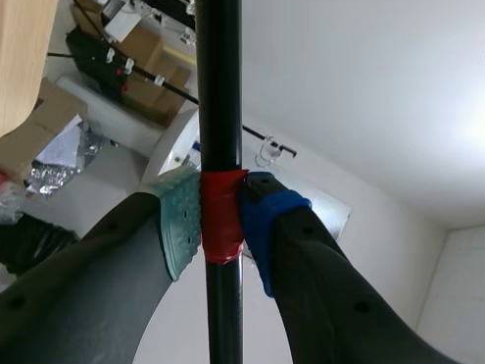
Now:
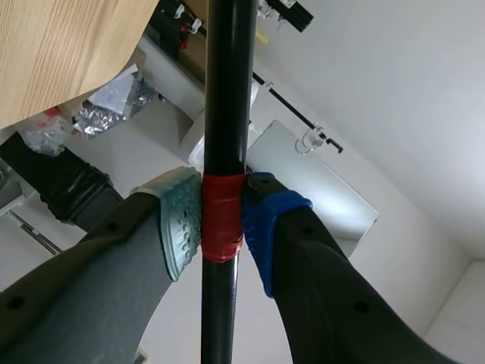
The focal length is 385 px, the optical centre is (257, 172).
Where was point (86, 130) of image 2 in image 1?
[41, 190]
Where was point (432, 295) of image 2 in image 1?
[419, 275]
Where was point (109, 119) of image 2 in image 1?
[63, 174]
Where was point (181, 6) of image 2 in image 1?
[111, 50]
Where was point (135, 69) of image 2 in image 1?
[79, 119]
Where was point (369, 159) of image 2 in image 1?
[329, 158]
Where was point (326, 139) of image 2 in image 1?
[279, 147]
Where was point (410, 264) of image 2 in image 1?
[391, 250]
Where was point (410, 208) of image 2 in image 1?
[378, 196]
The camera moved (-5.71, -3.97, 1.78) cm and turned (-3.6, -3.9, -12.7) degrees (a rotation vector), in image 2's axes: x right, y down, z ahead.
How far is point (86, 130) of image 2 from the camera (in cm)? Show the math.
Match in image 1: (41, 190)
Lens distortion: small
Corrected for the turn = (41, 190) rotated by (3.6, 3.9, 12.7) degrees = (77, 122)
Shift in x = 77 - 86 = -9 px, too small to triangulate
Estimated depth ~ 188.7 cm
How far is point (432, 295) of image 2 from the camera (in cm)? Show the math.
Match in image 1: (419, 275)
Lens distortion: small
Corrected for the turn = (419, 275) rotated by (3.6, 3.9, 12.7) degrees = (423, 288)
Shift in x = 423 - 432 = -9 px, too small to triangulate
Estimated depth ~ 244.8 cm
